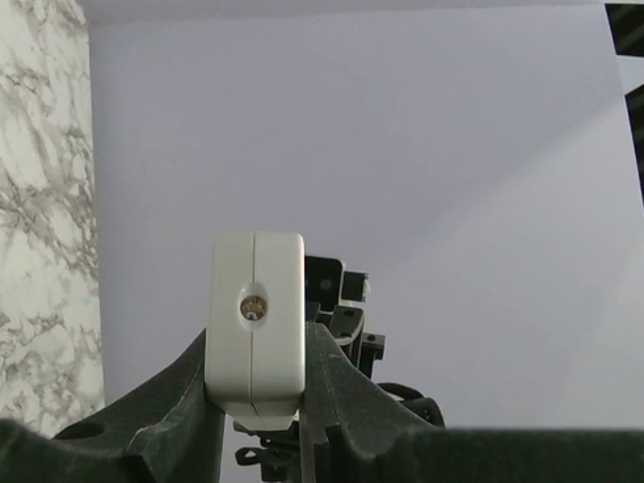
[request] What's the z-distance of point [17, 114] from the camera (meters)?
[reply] Depth: 0.555 meters.
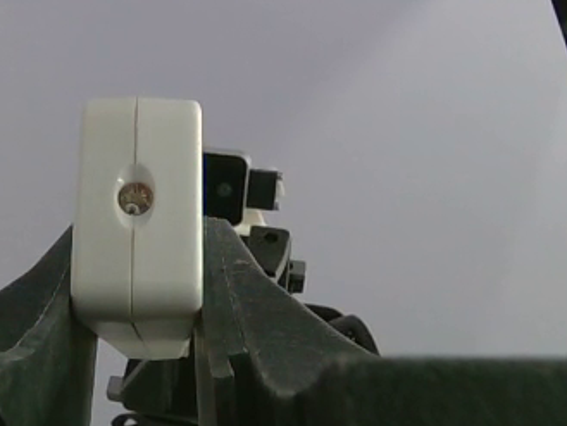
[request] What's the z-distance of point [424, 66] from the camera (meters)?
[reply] Depth: 0.924 meters.
